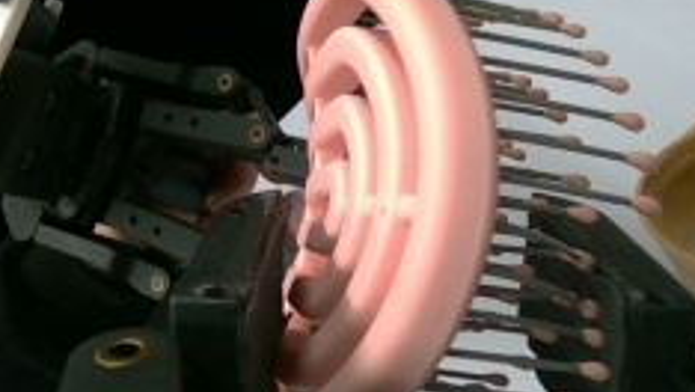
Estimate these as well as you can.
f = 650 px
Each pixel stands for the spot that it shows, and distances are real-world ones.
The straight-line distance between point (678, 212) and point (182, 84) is 20.2 centimeters.
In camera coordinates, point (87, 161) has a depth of 21.8 centimeters.
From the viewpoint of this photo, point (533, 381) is 31.8 centimeters away.
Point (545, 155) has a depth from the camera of 38.8 centimeters.
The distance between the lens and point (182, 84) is 21.5 centimeters.
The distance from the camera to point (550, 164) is 38.1 centimeters.
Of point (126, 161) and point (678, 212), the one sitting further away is point (678, 212).
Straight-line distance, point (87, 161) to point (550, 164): 26.4 centimeters.
